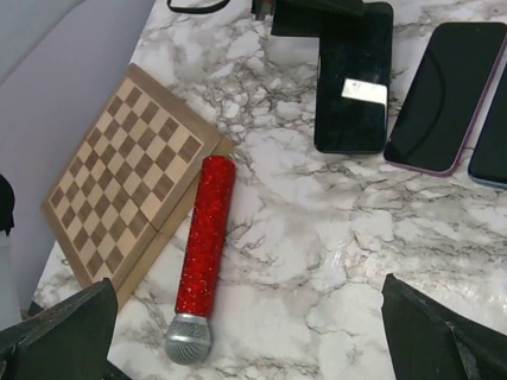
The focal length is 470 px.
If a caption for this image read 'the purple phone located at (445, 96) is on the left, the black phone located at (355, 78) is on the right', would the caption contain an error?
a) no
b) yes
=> b)
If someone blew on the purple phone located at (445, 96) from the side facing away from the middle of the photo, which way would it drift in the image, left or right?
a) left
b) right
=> a)
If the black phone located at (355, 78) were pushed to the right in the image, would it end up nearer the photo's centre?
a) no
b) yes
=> a)
